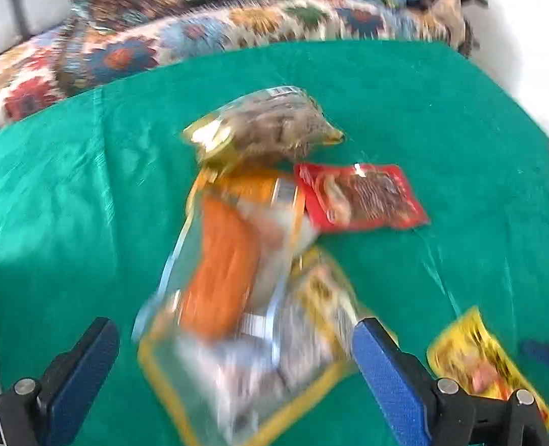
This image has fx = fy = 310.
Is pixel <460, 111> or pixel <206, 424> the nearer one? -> Pixel <206, 424>
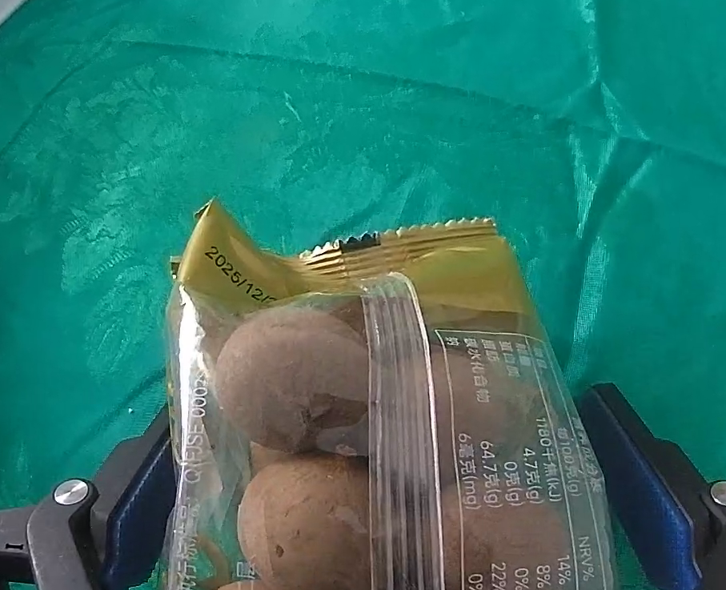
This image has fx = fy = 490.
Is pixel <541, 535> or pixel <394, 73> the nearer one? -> Pixel <541, 535>
